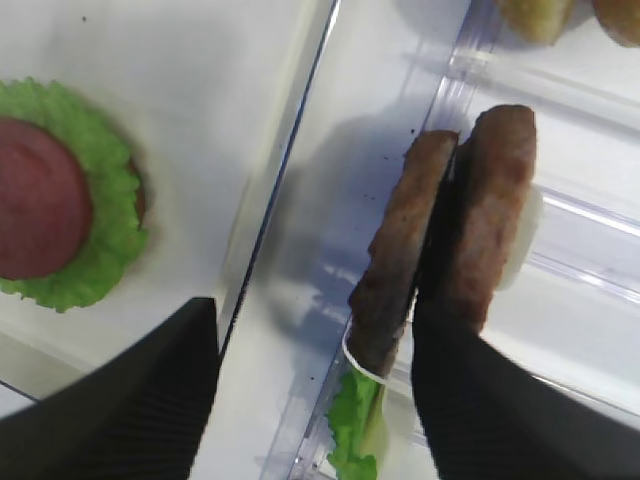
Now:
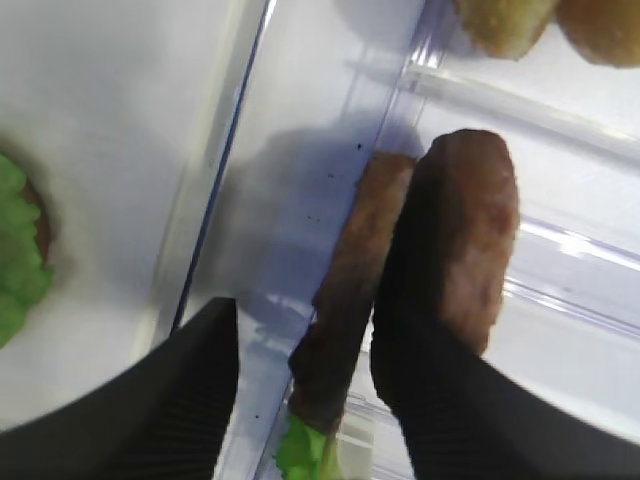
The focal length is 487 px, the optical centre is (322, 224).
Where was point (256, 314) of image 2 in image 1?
[315, 282]
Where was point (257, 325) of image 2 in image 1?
[315, 293]
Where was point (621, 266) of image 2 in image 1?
out of view
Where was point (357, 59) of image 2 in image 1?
[413, 52]
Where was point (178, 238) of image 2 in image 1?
[250, 211]
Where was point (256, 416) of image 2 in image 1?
[312, 378]
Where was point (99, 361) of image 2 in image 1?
hidden
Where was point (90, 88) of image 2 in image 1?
[184, 80]
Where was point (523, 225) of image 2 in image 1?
[567, 206]
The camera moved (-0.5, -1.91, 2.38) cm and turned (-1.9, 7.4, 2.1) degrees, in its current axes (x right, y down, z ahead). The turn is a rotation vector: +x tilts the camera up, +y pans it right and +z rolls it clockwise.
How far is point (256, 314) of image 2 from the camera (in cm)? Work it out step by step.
In image 1: (315, 282)
Lens distortion: small
Without the rotation = (315, 282) rotated by (1.9, -7.4, -2.1) degrees = (254, 268)
Disparity in y = 268 - 314 = -46 px
Pixels from centre = 268 - 224 = 44 px
Depth = (focal length * move down - pixels from centre * move ahead) / disparity = (487 * (-1.91) - 44 * 2.38) / (-46) = (-930.17 - 104.72) / (-46) = -1034.89 / (-46) = 22.5 cm
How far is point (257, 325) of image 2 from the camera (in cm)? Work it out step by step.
In image 1: (315, 293)
Lens distortion: small
Without the rotation = (315, 293) rotated by (1.9, -7.4, -2.1) degrees = (254, 279)
Disparity in y = 279 - 325 = -46 px
Pixels from centre = 279 - 224 = 55 px
Depth = (focal length * move down - pixels from centre * move ahead) / disparity = (487 * (-1.91) - 55 * 2.38) / (-46) = (-930.17 - 130.9) / (-46) = -1061.07 / (-46) = 23.1 cm
